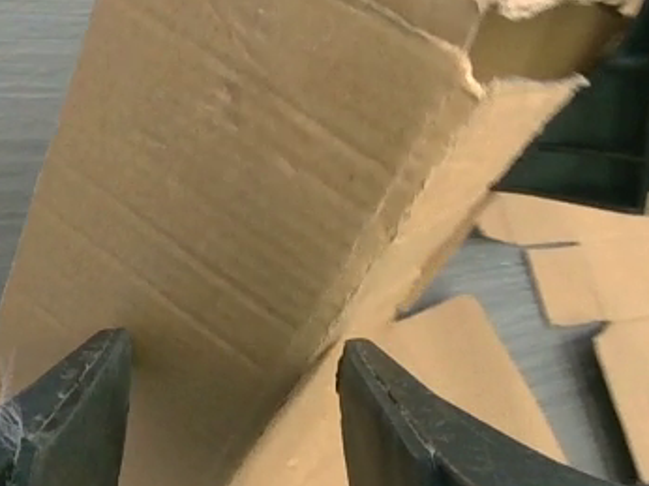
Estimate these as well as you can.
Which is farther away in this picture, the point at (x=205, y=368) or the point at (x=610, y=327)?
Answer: the point at (x=610, y=327)
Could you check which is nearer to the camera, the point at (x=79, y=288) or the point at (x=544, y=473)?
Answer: the point at (x=544, y=473)
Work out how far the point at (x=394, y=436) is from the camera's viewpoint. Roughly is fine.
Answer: 10 centimeters
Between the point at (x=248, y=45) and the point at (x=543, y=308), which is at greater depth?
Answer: the point at (x=543, y=308)
